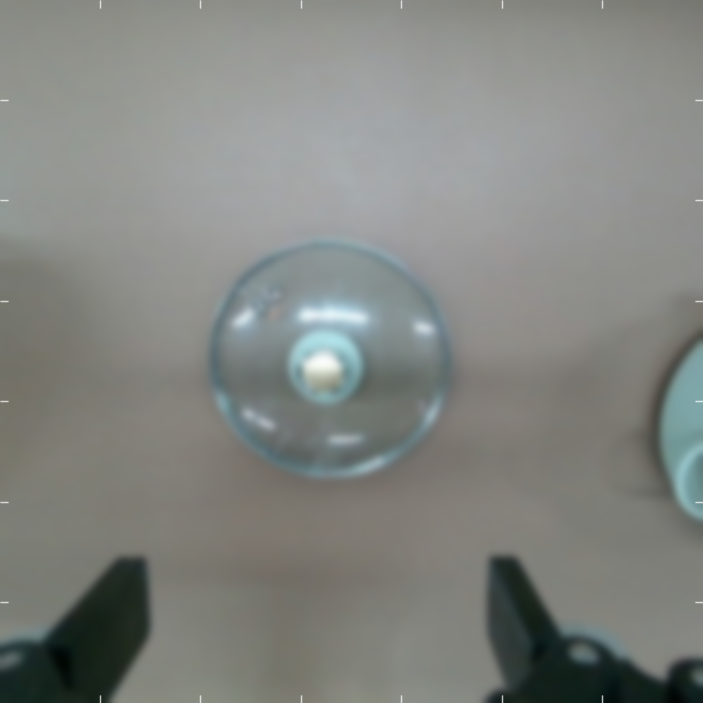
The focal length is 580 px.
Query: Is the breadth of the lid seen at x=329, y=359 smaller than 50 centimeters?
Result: yes
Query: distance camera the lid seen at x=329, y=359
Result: about 53.5 centimeters
